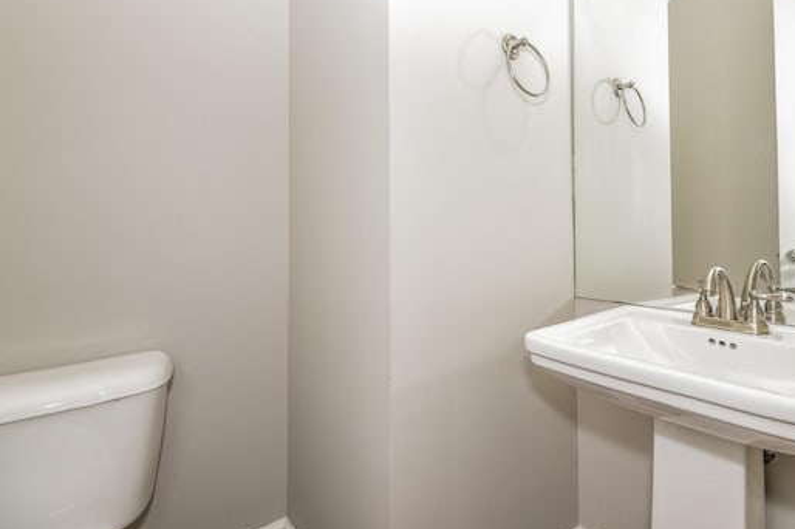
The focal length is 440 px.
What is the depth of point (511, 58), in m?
1.18
